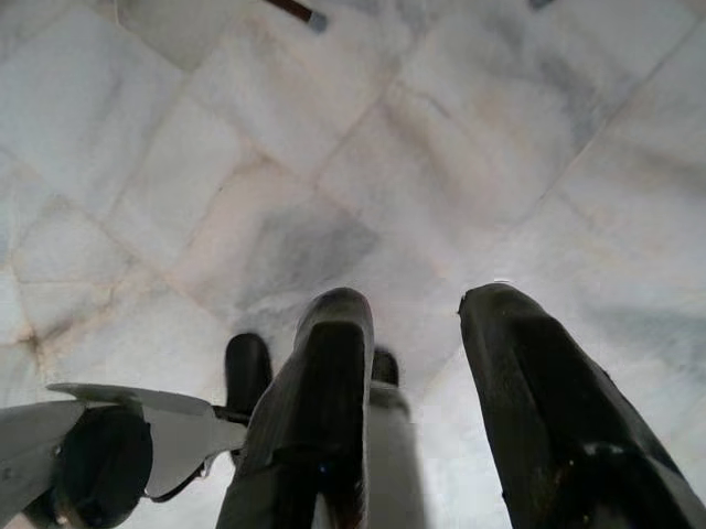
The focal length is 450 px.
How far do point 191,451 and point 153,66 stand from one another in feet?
2.007

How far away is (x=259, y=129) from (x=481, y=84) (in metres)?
0.341

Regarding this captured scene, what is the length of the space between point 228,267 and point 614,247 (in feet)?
1.835

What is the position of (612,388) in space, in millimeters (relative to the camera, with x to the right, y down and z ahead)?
(55, 27, 93)

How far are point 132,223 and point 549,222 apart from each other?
638mm

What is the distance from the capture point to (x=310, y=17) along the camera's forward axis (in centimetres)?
64.6

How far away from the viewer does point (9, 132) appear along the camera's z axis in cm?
75.2

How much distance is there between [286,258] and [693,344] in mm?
577

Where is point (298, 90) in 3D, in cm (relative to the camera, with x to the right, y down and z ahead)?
(-8.4, -26.5, 67.9)

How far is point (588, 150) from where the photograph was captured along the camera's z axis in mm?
614

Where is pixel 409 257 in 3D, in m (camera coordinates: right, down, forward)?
(0.083, -0.006, 0.640)

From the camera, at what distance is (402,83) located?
0.657 meters

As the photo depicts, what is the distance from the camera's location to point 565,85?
623 millimetres

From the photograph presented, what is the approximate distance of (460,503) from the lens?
607 mm

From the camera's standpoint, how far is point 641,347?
59.5cm

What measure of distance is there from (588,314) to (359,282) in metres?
0.323

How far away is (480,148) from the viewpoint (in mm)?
635

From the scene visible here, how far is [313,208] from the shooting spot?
26.16 inches
